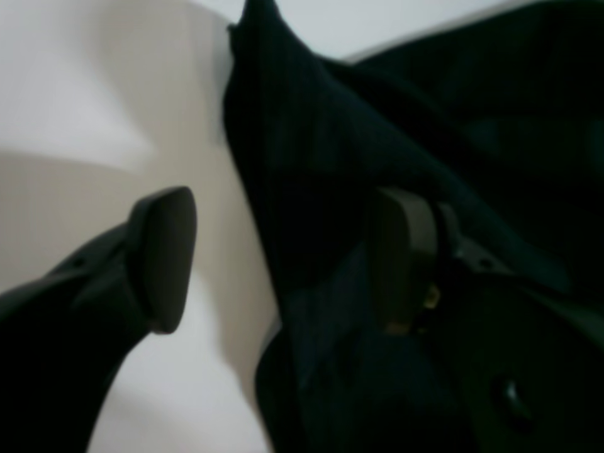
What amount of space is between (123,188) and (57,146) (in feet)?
0.099

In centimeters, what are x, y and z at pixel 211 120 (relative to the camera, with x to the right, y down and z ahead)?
(-3.6, -4.2, 13.4)

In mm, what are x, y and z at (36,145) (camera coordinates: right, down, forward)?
(-105, -32, 131)

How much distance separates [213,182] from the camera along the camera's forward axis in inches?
5.38

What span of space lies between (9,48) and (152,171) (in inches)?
2.78

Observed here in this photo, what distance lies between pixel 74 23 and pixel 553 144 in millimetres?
197

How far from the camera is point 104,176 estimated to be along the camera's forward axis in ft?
0.441

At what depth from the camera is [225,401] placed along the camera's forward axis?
0.152 metres

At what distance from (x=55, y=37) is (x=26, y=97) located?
26 mm

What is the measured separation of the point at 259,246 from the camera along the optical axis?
0.445 ft

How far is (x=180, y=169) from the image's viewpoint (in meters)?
0.135

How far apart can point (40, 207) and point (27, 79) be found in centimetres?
5.0

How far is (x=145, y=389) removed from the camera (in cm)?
15.0

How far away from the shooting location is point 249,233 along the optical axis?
138 millimetres

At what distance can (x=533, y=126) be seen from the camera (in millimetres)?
143

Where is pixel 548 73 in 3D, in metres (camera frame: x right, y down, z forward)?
(0.097, -0.060, 0.138)

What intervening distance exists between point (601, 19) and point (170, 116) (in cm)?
17.3

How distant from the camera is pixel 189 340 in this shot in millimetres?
147
